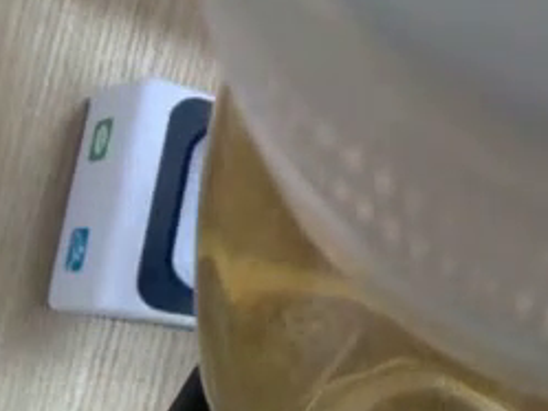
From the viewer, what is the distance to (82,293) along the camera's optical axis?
0.973 feet

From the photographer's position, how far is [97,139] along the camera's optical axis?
308mm

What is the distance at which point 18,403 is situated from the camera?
31.6 centimetres

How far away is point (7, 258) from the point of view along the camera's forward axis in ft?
1.039

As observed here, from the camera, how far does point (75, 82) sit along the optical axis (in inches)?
13.17

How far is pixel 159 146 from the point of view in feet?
0.949

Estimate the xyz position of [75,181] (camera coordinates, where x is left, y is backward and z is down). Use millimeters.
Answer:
(77, -318, -9)

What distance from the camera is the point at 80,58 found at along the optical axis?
1.106ft

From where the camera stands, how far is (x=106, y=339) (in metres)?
0.335

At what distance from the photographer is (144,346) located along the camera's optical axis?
1.127ft
